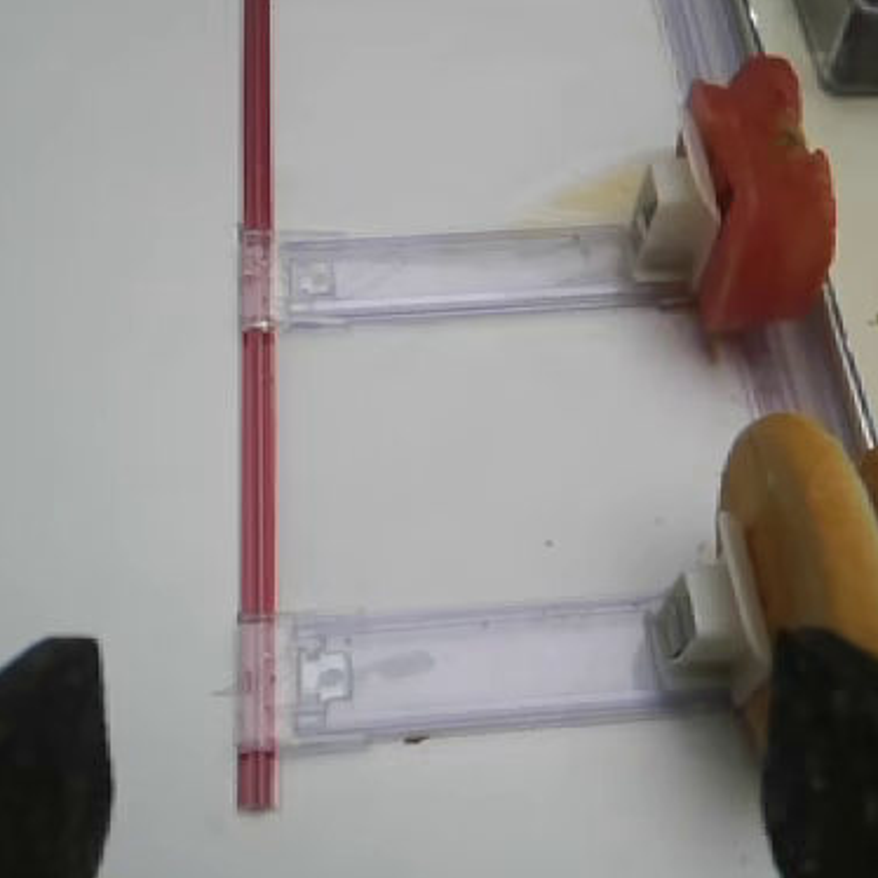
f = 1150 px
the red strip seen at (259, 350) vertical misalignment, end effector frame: down 4 cm
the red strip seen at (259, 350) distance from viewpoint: 38 cm
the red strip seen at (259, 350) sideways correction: left 6 cm
